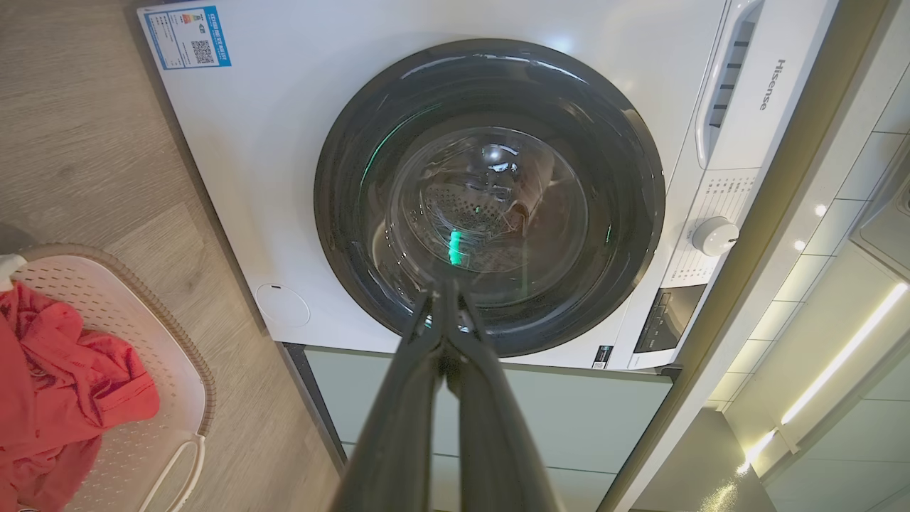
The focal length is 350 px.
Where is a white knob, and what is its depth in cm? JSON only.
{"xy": [715, 235], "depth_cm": 46.3}
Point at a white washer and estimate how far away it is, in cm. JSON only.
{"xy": [266, 62], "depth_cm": 43.6}
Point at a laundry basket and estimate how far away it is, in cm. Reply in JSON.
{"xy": [77, 274], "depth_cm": 31.7}
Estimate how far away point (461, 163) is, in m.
0.490
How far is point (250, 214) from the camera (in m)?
0.570
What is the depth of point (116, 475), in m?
0.368
